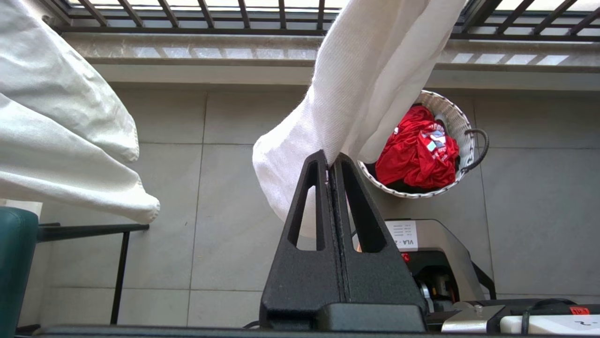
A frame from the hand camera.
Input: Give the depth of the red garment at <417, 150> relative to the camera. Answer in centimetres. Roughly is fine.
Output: ~94cm
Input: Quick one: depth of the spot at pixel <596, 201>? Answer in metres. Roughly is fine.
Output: ~1.25m
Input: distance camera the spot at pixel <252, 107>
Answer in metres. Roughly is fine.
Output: ~1.29m
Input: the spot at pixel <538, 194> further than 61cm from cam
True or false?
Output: True
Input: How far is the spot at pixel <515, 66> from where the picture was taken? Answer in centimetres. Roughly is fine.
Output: ~109cm
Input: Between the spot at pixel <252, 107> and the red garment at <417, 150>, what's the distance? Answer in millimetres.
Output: ~701mm
